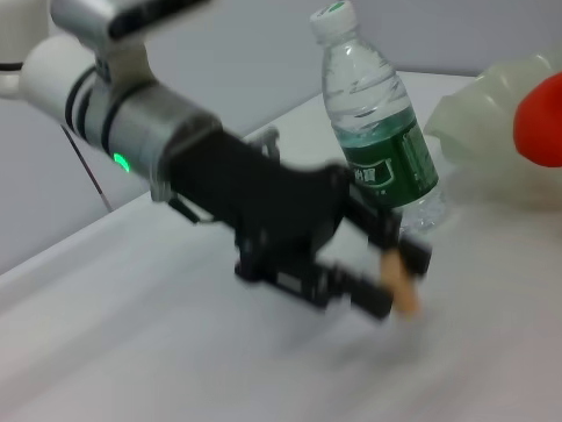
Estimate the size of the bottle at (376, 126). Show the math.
Actual span ≈ 17.9 cm
Edges: (330, 6), (415, 229)
Span in the image = √((415 - 330)² + (229 - 6)²) = 239 px
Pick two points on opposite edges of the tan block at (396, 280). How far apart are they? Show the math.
Actual span ≈ 3.6 cm
Edges: (382, 253), (414, 312)
Span in the image = √((414 - 382)² + (312 - 253)²) = 67 px
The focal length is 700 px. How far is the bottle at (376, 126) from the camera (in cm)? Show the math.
Depth = focal length × actual span / span in the image = 700 × 17.9 / 239 = 52.4 cm
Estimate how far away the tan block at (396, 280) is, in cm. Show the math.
Depth = focal length × actual span / span in the image = 700 × 3.6 / 67 = 37.6 cm
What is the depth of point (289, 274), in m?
0.369
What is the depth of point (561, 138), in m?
0.486
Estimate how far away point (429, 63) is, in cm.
86.4
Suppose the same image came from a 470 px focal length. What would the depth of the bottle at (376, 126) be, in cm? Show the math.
Depth = focal length × actual span / span in the image = 470 × 17.9 / 239 = 35.2 cm
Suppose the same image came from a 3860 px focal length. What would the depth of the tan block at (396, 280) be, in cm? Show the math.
Depth = focal length × actual span / span in the image = 3860 × 3.6 / 67 = 207.4 cm
